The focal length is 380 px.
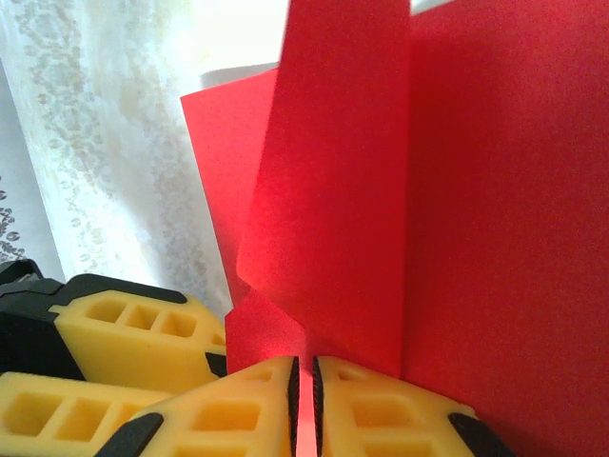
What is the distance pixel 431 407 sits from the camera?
0.214 feet

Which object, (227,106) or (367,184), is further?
(227,106)

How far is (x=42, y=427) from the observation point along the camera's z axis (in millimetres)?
87

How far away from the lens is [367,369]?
0.080 m

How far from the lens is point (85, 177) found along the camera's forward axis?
25.3 centimetres

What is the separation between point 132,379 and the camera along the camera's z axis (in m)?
0.118

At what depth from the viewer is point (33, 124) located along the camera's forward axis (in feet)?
1.216

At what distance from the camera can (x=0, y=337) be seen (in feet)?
0.366

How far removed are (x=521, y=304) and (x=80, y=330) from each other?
115 mm

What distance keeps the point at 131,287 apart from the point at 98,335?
0.022 metres

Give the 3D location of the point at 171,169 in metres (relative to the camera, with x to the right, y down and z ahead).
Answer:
(-0.049, -0.023, 0.138)

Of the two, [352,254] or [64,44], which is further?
[64,44]

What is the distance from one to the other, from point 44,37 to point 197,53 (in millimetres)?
203

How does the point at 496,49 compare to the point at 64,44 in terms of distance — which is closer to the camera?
the point at 496,49

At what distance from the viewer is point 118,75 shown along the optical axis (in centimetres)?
15.4

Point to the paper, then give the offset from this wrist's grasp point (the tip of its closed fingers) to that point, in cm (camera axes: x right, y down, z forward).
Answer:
(458,190), offset (2.3, -4.2, -3.6)

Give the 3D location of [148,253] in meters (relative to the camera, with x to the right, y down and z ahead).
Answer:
(-0.078, 0.011, 0.188)
